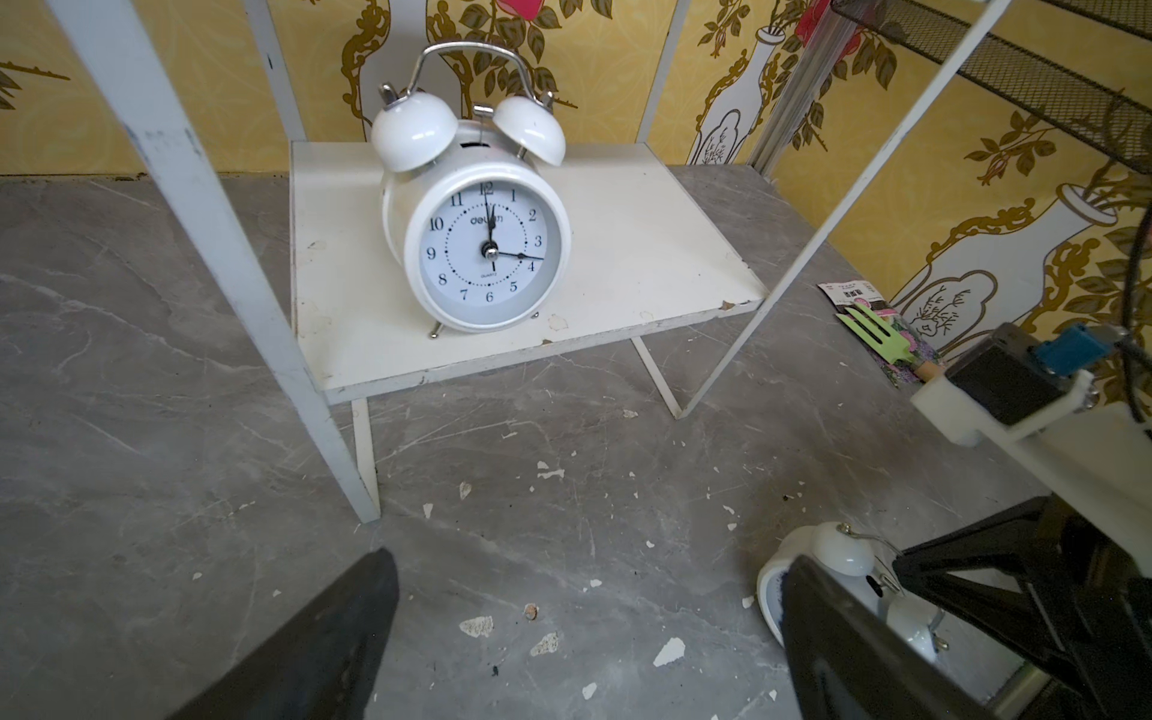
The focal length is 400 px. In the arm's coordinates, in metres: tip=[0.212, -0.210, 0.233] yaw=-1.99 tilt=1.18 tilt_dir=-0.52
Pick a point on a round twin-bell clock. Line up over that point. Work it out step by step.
Round twin-bell clock: at (477, 231)
Going straight down, the gripper lands at: (502, 660)
Error right in the image ≈ -0.042 m
Error up in the image ≈ 0.127 m
Image right, in the arm's axes = (cos(yaw), sin(yaw)) = (cos(-1.99), sin(-1.99)) = (-0.407, -0.913)
Image up, in the arm's axes = (-sin(yaw), cos(yaw)) = (0.913, -0.407)
Move = error right * image right + error up * image up = -0.042 * (-0.407, -0.913) + 0.127 * (0.913, -0.407) = (0.133, -0.013) m
Target = tip + move = (0.212, -0.210) + (0.133, -0.013) = (0.345, -0.223) m
Length of the move = sqrt(0.133^2 + (-0.013)^2) = 0.134 m
Lined up before the move (within 0.02 m)? 0.134 >= 0.02, so no
